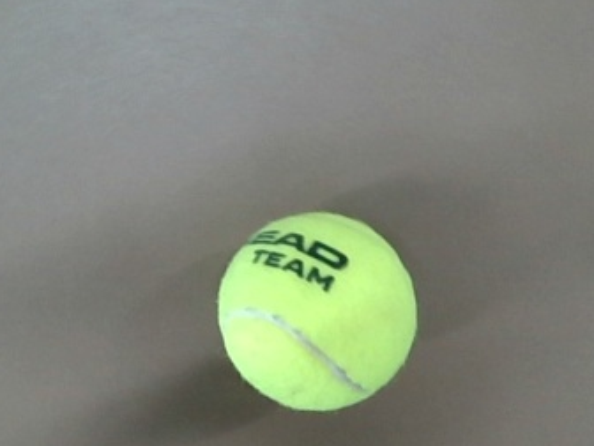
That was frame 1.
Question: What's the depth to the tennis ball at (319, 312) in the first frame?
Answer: The estimated depth of the tennis ball at (319, 312) in the first frame from the camera is 8 in.

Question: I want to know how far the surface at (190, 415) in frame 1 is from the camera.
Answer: Looking through the camera, the surface at (190, 415) in frame 1 is about 10 in away.

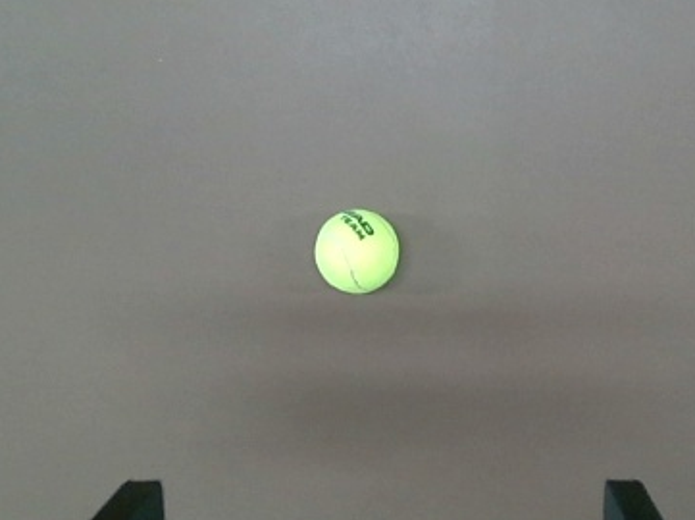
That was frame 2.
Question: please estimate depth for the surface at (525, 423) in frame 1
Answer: The depth of the surface at (525, 423) in frame 1 is 11 in.

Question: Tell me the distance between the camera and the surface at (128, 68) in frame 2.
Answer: The distance between the lens and the surface at (128, 68) in frame 2 is 24 in.

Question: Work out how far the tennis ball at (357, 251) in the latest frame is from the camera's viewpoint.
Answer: The tennis ball at (357, 251) in the latest frame appears at a camera distance of 22 in.

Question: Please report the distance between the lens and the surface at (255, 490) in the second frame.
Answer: From the lens, the surface at (255, 490) in the second frame is about 26 in away.

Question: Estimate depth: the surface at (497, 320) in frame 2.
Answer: Judging by eye, the surface at (497, 320) in frame 2 is 24 in from the camera.

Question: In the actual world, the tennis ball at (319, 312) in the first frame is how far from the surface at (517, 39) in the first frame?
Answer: The direct distance between the tennis ball at (319, 312) in the first frame and the surface at (517, 39) in the first frame works out to 5 in.

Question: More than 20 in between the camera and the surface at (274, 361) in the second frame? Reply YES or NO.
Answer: YES.

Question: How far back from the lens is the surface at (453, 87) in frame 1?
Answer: The distance from the camera to the surface at (453, 87) in frame 1 is 10 in.

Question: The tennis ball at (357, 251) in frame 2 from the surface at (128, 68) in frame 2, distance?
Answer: The direct distance between the tennis ball at (357, 251) in frame 2 and the surface at (128, 68) in frame 2 works out to 10 in.

